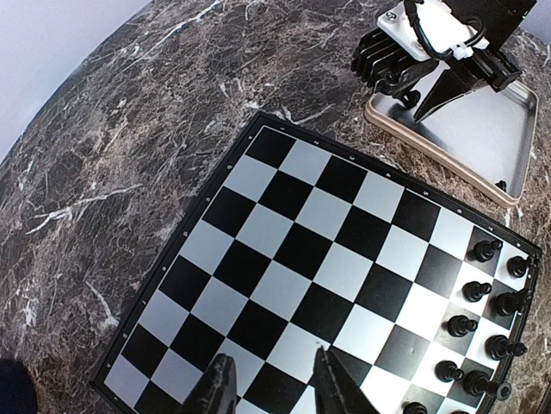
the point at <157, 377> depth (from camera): 7.2 inches
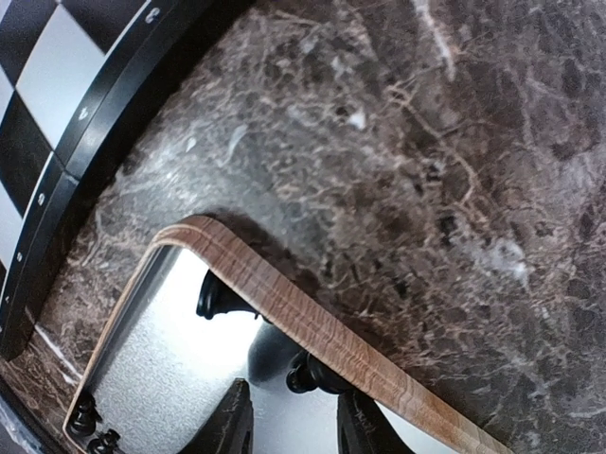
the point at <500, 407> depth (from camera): 3.4 inches
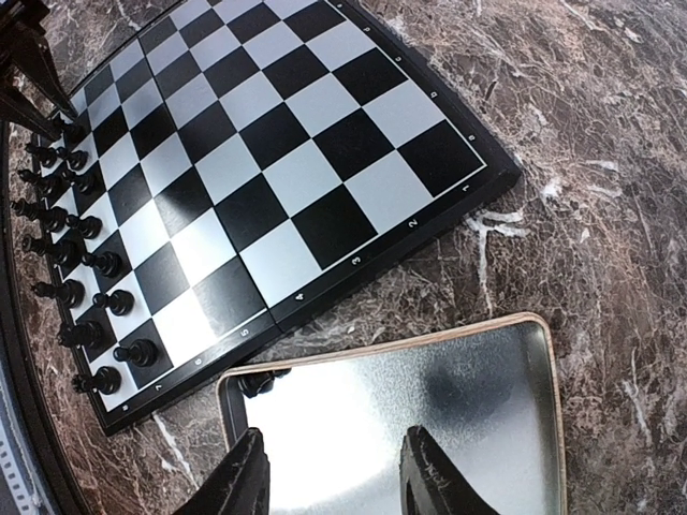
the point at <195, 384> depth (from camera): 7.0 inches
